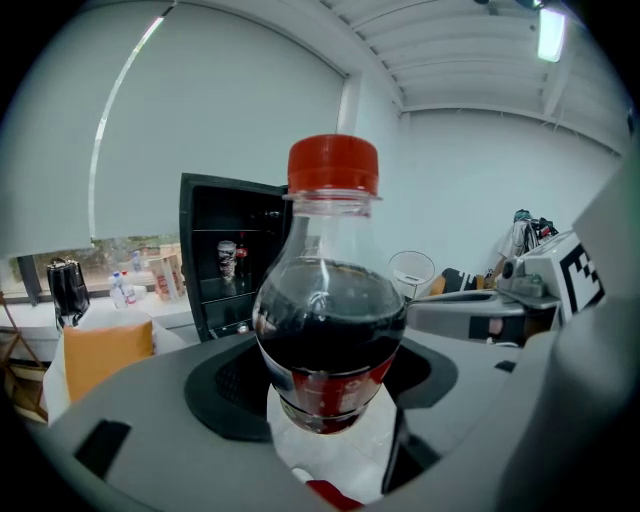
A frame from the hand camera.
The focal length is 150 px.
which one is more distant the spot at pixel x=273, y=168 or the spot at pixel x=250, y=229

The spot at pixel x=273, y=168.

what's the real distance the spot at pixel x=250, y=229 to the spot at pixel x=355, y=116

136.0 cm.

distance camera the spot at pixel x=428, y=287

150.4 cm.

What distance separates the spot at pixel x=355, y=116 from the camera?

106.5 cm.

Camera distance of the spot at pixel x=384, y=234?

181.8 cm.

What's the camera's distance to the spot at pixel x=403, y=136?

157.9 cm.

